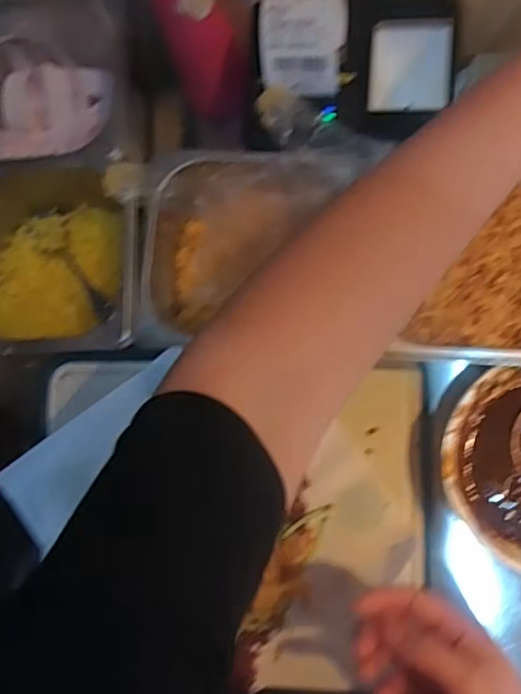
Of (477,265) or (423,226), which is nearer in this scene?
(423,226)

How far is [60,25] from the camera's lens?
1.984 feet

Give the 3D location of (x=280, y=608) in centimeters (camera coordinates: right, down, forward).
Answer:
(1.8, 22.4, 48.5)

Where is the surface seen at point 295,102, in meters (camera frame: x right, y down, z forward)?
(0.030, -0.182, 0.474)

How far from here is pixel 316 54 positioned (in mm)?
472

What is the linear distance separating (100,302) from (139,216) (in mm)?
78

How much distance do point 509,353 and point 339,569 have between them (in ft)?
0.77

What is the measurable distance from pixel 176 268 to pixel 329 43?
0.687ft

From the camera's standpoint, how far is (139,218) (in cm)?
51.8

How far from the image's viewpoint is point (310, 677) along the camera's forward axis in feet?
1.60

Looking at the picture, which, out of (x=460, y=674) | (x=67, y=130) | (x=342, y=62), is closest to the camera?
(x=460, y=674)

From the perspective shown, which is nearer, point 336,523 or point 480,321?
point 480,321

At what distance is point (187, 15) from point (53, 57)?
173mm

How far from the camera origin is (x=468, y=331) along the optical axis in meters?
0.43

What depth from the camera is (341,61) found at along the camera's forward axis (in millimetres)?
486

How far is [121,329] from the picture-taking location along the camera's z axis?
497 millimetres

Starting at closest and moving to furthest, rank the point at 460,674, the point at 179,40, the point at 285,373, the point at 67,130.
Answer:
1. the point at 285,373
2. the point at 460,674
3. the point at 179,40
4. the point at 67,130

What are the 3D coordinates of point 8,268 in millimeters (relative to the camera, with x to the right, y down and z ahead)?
(-228, -67, 594)

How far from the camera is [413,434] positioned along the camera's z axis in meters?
0.50

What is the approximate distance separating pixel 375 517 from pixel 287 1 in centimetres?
41.0

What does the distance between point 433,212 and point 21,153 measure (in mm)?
476

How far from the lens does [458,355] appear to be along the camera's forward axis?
17.36 inches

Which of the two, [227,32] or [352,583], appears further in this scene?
[227,32]
